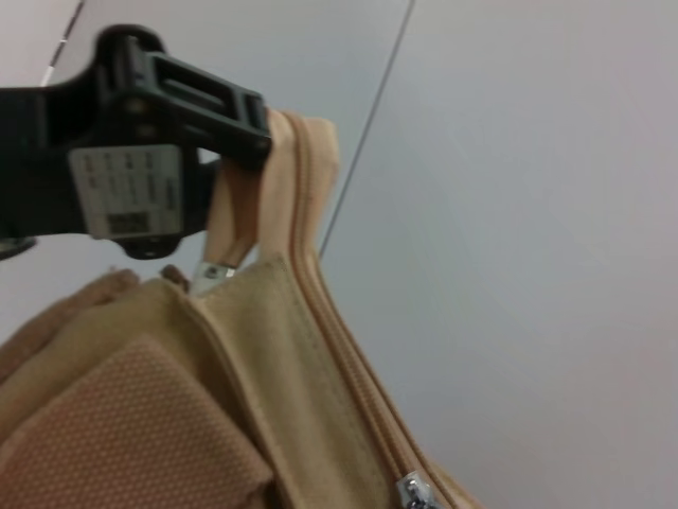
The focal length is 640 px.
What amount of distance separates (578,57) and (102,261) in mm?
448

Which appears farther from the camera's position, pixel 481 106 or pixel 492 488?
pixel 481 106

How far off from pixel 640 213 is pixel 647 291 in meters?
0.05

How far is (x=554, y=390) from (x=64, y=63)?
623 millimetres

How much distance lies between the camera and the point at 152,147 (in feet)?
0.64

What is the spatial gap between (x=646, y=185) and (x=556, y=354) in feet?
0.43

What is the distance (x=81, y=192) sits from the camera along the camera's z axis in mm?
205

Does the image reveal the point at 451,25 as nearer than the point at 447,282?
No

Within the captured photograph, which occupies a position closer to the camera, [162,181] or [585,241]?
[162,181]

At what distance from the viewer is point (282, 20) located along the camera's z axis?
2.027ft

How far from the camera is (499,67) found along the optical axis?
0.51 metres

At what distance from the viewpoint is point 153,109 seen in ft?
0.60

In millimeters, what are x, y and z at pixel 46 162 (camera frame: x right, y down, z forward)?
(-91, -28, 196)

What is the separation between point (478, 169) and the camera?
487 mm

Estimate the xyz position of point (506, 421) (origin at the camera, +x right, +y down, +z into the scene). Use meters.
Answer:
(0.104, 0.108, 0.419)

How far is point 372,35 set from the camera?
1.869 feet

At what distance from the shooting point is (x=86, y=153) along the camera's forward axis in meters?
0.19
